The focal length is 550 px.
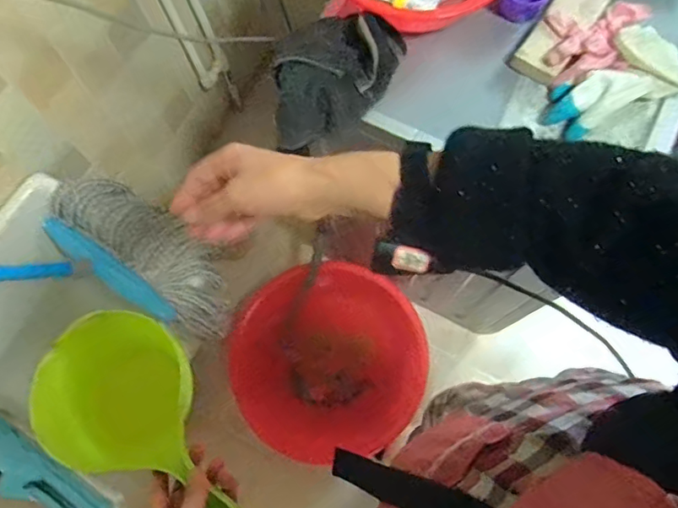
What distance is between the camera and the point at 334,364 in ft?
4.707

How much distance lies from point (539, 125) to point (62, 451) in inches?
25.82

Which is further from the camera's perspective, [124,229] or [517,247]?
[124,229]

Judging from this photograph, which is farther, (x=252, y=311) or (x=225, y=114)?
(x=225, y=114)

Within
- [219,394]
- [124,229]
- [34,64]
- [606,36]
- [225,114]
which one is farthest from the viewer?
[225,114]

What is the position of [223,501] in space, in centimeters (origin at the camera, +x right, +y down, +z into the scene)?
(-10.1, 21.7, 48.1)

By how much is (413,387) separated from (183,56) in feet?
3.277

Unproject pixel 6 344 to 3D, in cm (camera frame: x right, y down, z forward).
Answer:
(-70.1, 19.1, 116.4)

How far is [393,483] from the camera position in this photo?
50.0 cm

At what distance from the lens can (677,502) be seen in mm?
238

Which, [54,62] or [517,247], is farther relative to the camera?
[54,62]

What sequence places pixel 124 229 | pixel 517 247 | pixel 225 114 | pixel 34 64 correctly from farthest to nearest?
pixel 225 114
pixel 124 229
pixel 34 64
pixel 517 247

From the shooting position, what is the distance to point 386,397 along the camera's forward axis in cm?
140.7

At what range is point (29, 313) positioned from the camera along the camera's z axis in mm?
1173

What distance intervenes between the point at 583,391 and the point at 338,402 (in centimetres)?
99.7

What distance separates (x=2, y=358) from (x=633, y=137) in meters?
1.241

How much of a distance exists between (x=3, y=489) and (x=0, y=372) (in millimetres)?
397

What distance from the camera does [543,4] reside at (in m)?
0.714

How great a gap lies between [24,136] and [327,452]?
977 mm

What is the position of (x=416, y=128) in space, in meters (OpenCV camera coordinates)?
(0.098, -0.158, 0.688)

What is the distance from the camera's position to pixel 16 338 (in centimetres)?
117.6

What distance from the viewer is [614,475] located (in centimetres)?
27.8

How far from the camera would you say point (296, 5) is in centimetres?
127.7
